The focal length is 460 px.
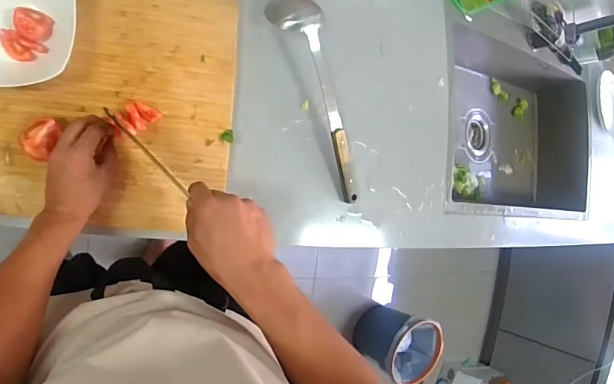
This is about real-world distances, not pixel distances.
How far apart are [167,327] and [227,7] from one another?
473 millimetres

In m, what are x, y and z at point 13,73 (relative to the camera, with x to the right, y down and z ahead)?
(-0.353, -0.150, 0.462)

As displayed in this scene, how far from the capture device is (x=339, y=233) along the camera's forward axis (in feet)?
2.46

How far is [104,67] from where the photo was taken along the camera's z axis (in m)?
0.55

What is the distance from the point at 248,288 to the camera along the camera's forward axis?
1.485 feet

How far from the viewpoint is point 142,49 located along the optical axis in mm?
576

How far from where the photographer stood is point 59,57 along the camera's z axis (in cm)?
48.7

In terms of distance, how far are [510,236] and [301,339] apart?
70.2cm

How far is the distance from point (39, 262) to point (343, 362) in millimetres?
327

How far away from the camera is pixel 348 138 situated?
740 mm

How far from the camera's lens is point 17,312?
34.1cm

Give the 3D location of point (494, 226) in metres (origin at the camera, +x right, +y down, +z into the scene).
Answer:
(0.409, 0.072, 0.917)

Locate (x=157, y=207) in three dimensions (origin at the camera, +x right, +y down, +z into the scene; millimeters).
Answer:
(-201, 21, 591)

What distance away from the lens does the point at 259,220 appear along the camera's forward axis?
49.0 cm

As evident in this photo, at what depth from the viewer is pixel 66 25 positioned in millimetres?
491
